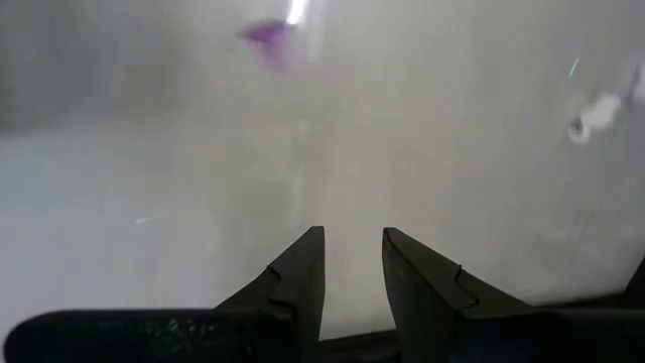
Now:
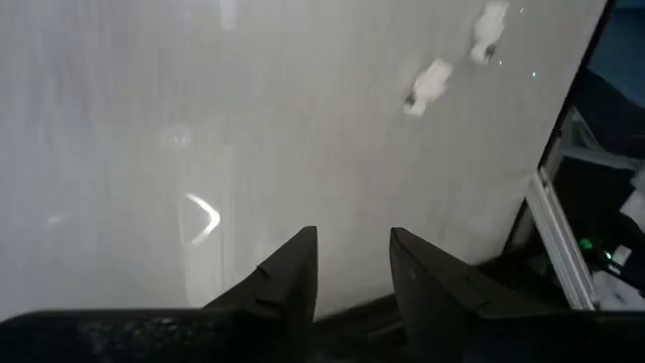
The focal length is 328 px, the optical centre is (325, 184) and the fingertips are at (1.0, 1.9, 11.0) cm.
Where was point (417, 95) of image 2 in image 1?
[583, 122]
